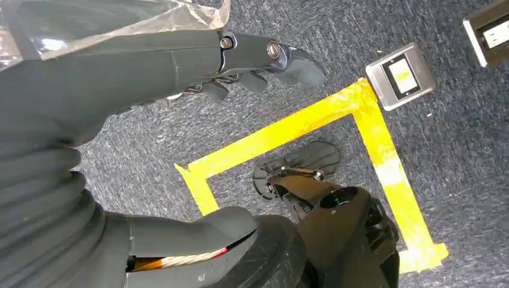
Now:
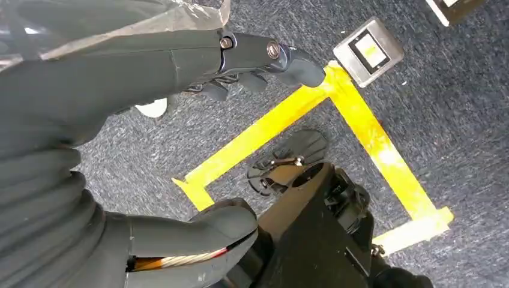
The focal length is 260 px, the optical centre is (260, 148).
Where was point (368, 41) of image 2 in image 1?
[402, 66]
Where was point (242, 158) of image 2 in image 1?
[251, 157]
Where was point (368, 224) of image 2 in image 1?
[396, 260]
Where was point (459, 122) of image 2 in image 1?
[474, 164]
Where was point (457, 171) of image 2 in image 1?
[461, 211]
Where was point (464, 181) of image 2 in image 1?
[466, 222]
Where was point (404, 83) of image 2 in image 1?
[429, 114]
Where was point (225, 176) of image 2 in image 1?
[229, 172]
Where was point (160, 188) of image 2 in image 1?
[160, 171]
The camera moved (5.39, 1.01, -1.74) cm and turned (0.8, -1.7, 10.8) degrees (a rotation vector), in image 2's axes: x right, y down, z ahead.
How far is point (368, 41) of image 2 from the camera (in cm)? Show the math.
Same point in image 1: (402, 66)
Lens distortion: small
Without the rotation = (402, 66) rotated by (-0.8, 1.7, -10.8) degrees = (394, 43)
Disparity in x = 394 - 368 = 26 px
Pixels from centre = 394 - 260 = 134 px
Depth = (focal length * move right - pixels from centre * move ahead) / disparity = (260 * 5.39 - 134 * (-1.74)) / 26 = (1401.4 - (-233.16)) / 26 = 1634.56 / 26 = 62.9 cm
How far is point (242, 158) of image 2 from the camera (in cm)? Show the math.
Same point in image 1: (251, 157)
Lens distortion: small
Without the rotation = (251, 157) rotated by (-0.8, 1.7, -10.8) degrees = (261, 161)
Disparity in x = 261 - 242 = 19 px
Pixels from centre = 261 - 260 = 1 px
Depth = (focal length * move right - pixels from centre * move ahead) / disparity = (260 * 5.39 - 1 * (-1.74)) / 19 = (1401.4 - (-1.74)) / 19 = 1403.14 / 19 = 73.8 cm
